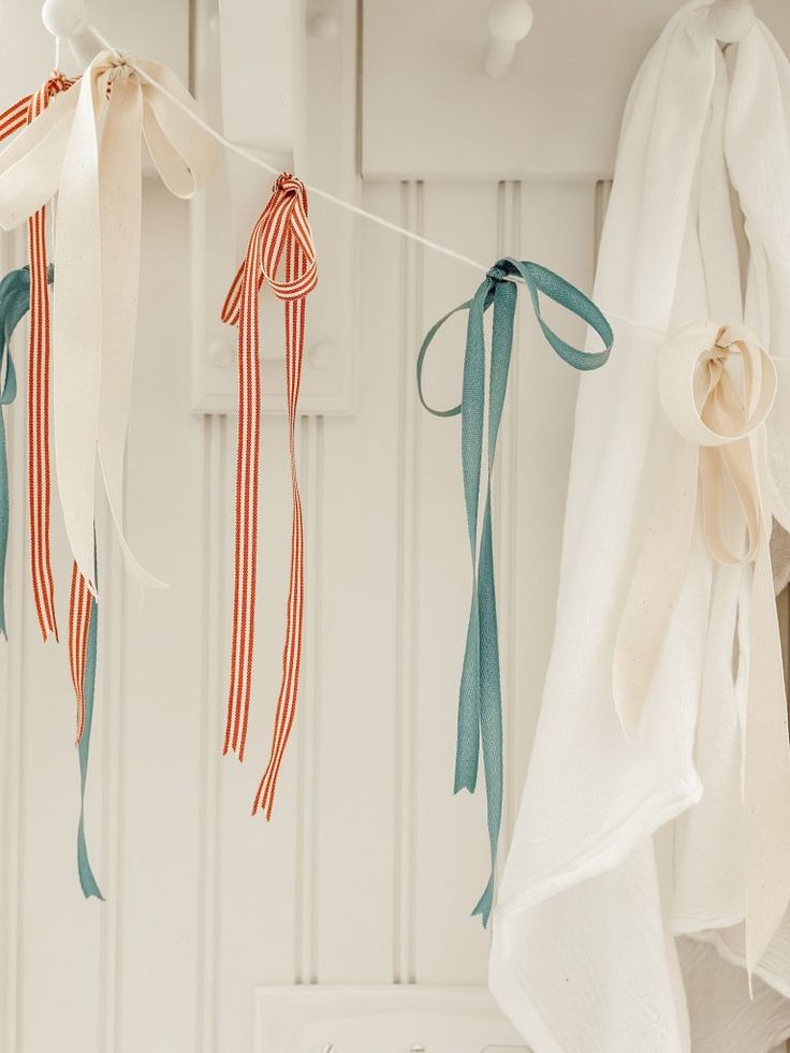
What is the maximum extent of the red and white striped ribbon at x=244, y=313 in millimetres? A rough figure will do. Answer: 295 millimeters
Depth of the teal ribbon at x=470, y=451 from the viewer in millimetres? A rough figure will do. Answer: 743 millimeters
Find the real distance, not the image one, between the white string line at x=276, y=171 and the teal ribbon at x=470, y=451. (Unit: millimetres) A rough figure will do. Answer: 159 millimeters
